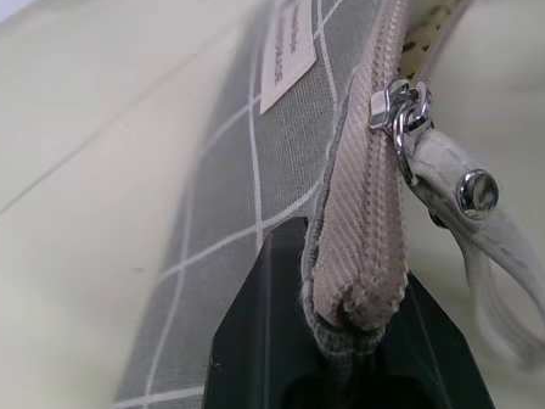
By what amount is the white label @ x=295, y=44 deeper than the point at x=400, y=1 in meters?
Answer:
My estimate is 0.058 metres.
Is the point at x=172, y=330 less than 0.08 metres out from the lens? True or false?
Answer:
False
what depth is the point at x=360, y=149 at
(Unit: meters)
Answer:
Around 0.072 metres.
